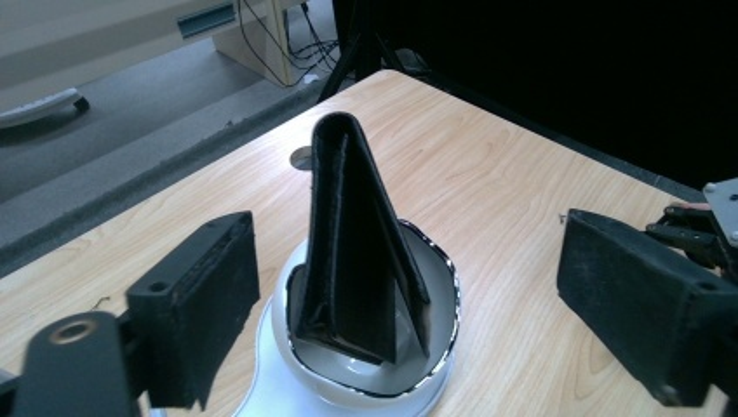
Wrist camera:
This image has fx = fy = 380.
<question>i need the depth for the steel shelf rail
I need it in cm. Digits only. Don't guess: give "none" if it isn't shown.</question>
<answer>none</answer>
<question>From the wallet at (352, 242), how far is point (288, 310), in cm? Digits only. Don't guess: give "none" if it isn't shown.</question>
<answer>9.8</answer>
